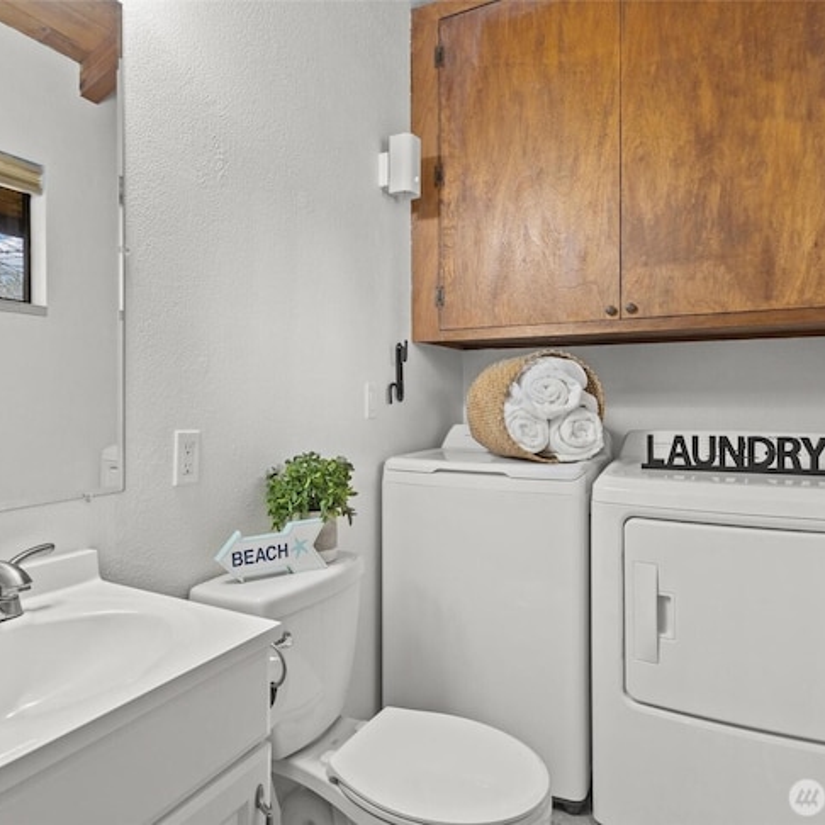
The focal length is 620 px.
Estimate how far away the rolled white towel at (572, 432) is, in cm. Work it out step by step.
Edges: (583, 394), (583, 460)
Real size ≈ 19.3 cm
Size in the image = 460 - 394 = 66 px
Depth = focal length × real size / size in the image = 620 × 19.3 / 66 = 181.3 cm
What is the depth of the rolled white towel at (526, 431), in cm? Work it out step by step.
Edges: (504, 412), (548, 444)
Real size ≈ 15.8 cm
Size in the image = √((548 - 504)² + (444 - 412)²) = 54 px
Depth = focal length × real size / size in the image = 620 × 15.8 / 54 = 181.4 cm
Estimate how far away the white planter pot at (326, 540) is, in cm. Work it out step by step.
Edges: (328, 517), (327, 563)
Real size ≈ 10.9 cm
Size in the image = √((328 - 327)² + (563 - 517)²) = 46 px
Depth = focal length × real size / size in the image = 620 × 10.9 / 46 = 146.9 cm
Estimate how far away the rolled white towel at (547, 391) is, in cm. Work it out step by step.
Edges: (510, 388), (587, 388)
Real size ≈ 22.1 cm
Size in the image = 587 - 510 = 77 px
Depth = focal length × real size / size in the image = 620 × 22.1 / 77 = 177.9 cm
